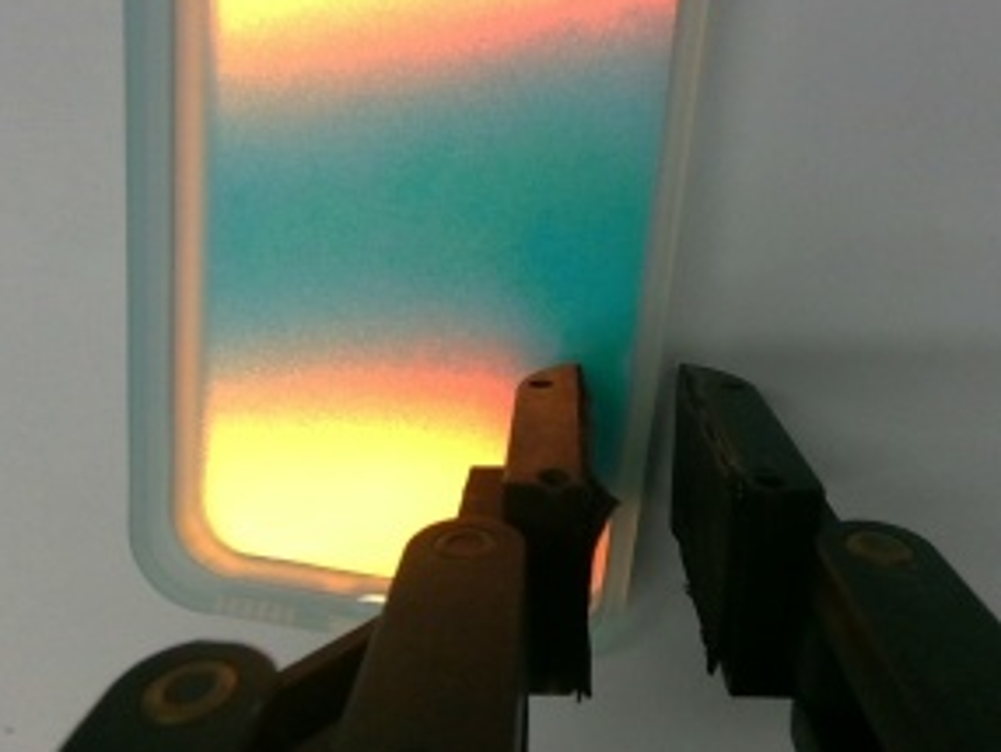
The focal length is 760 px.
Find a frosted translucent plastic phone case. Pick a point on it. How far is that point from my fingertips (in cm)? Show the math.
Where the fingertips would meet: pixel (625, 424), depth ≈ 11.2 cm
Frosted translucent plastic phone case: pixel (411, 120), depth ≈ 10.4 cm
Ahead = object depth − fingertip depth = 10.4 − 11.2 = -0.8 cm
Right of the fingertips ≈ -3.0 cm
Down from the fingertips ≈ -4.2 cm
Straight-line distance = √(ahead² + right² + down²) = √((-0.8)² + (-3.0)² + (-4.2)²) = 5.2 cm
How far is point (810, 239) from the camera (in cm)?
10.1
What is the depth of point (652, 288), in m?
0.105
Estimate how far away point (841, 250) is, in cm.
10.1
